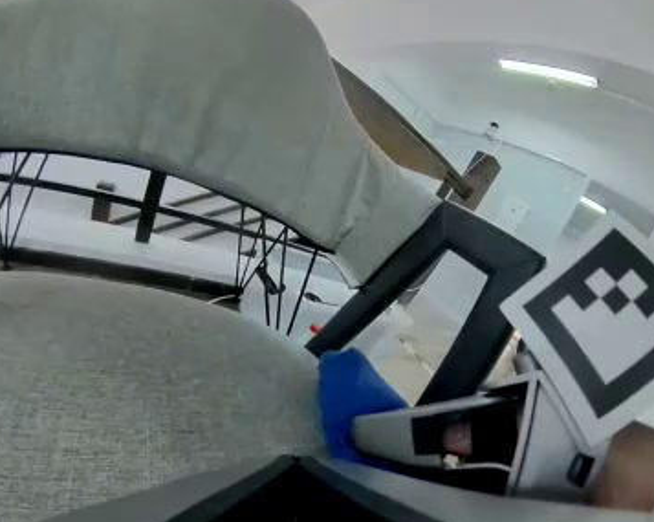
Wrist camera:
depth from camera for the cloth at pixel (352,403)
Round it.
7 inches

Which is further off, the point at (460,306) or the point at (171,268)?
the point at (460,306)

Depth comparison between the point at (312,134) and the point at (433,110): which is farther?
the point at (433,110)

